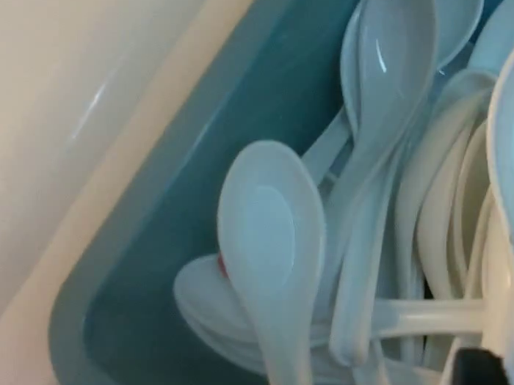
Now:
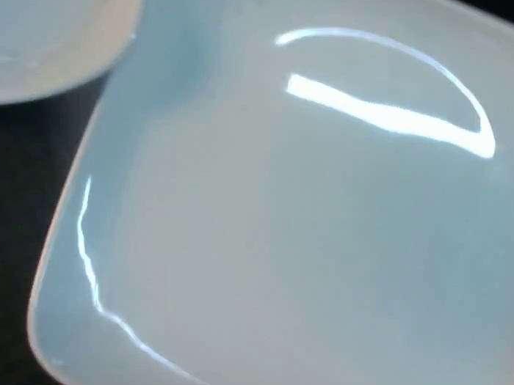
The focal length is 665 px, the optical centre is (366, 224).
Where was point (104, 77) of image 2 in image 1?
out of view
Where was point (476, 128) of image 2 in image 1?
out of view
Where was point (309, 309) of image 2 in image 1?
out of view
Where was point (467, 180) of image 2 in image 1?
out of view
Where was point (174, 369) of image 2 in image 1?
out of view
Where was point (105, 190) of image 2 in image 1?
out of view
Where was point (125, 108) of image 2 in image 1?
out of view
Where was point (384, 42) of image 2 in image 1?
out of view
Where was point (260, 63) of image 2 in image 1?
out of view
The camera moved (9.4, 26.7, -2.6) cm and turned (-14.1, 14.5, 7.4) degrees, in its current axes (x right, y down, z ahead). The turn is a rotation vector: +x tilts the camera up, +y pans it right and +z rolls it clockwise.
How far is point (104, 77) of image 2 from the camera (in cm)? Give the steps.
Match in image 1: out of view, so can't triangulate
Depth ≈ 31.5 cm
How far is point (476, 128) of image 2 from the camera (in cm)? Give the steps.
Match in image 1: out of view, so can't triangulate
Depth ≈ 33.5 cm
